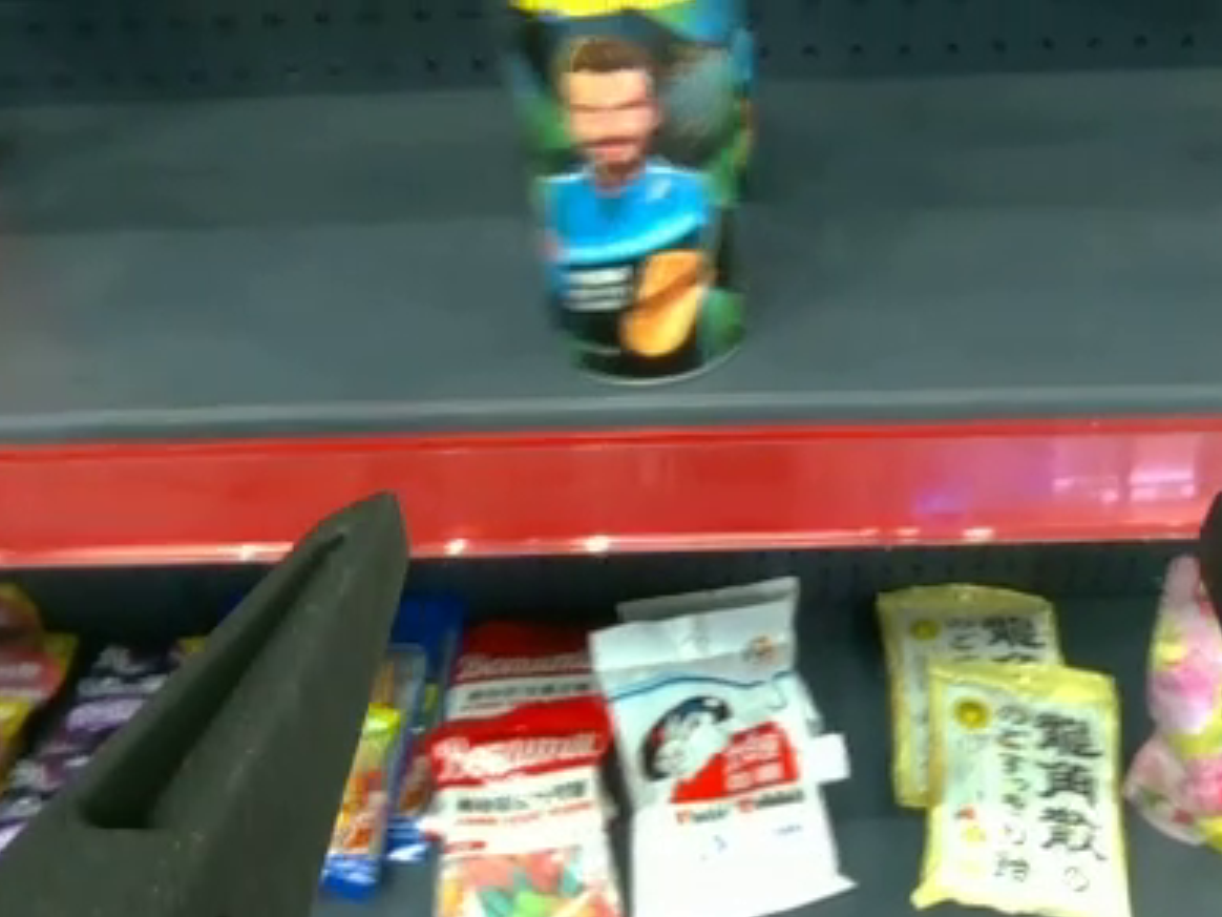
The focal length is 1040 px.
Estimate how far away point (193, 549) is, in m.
0.35
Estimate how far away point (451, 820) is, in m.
0.67
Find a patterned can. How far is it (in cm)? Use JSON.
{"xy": [628, 64], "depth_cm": 27.3}
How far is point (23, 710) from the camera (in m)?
0.75
